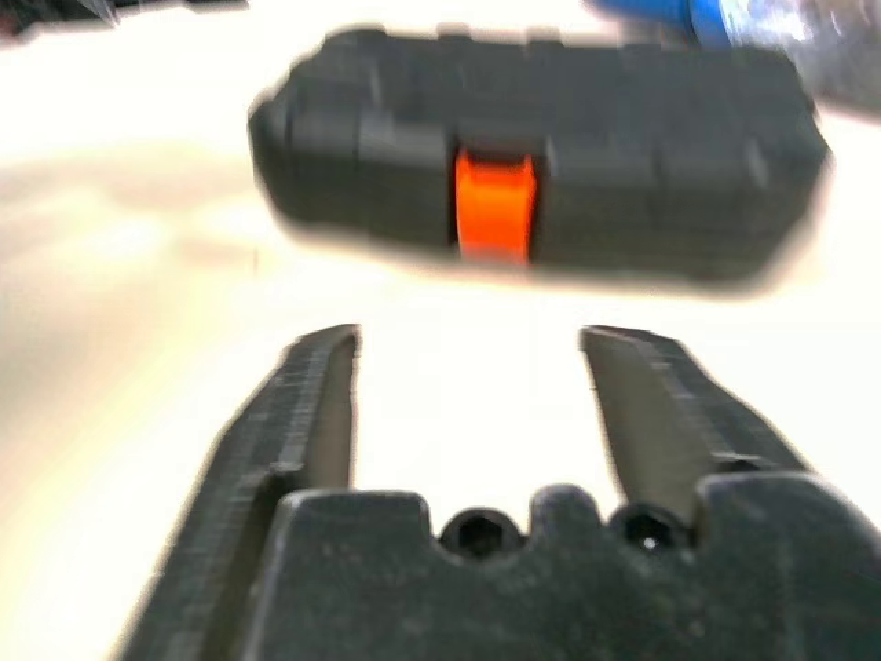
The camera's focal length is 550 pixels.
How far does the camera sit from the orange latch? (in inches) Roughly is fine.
8
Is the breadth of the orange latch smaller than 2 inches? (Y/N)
Y
